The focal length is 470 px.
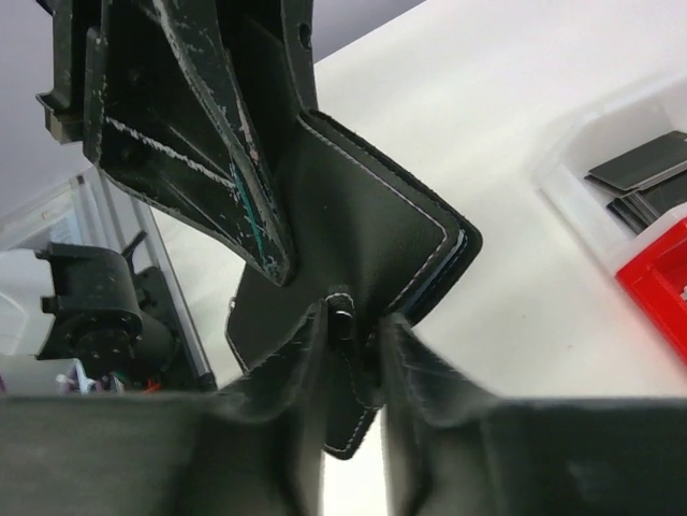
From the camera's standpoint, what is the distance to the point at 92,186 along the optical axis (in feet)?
2.02

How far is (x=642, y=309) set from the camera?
34.7 centimetres

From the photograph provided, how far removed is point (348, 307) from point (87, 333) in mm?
278

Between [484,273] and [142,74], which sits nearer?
[142,74]

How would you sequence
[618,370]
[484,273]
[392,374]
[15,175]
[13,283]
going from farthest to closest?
[15,175]
[484,273]
[618,370]
[13,283]
[392,374]

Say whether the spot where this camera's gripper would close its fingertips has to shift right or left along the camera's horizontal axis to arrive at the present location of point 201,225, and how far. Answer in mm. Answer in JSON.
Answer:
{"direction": "left", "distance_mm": 55}

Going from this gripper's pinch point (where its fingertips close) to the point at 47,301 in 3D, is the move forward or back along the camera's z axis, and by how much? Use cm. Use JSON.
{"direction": "forward", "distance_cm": 18.4}

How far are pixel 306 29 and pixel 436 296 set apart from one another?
0.349 feet

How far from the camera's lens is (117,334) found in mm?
360

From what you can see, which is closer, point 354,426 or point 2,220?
point 354,426

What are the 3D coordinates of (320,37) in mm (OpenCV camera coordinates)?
(-31, -303, 638)

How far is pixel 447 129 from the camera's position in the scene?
0.51 metres

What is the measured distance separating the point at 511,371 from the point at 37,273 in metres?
0.37

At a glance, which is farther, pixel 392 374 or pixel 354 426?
pixel 354 426

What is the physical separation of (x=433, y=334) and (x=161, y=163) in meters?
0.30

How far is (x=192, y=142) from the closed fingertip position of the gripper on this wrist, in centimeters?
7.9

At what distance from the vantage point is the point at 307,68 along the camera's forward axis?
16.9 cm

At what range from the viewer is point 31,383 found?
493 millimetres

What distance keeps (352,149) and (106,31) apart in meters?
0.08

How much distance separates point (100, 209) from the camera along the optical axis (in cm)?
59.2

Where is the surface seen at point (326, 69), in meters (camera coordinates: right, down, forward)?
(-0.021, -0.248, 0.611)

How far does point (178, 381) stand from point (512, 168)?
388mm

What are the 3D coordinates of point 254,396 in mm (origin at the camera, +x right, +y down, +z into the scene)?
(-15, 23, 77)

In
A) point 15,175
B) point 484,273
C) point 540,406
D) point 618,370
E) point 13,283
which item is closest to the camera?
point 540,406

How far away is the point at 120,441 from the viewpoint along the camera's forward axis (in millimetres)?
33

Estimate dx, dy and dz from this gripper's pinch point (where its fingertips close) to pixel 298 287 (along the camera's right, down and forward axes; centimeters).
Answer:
(-1.9, -0.7, 1.2)

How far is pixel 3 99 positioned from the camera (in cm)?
53.1
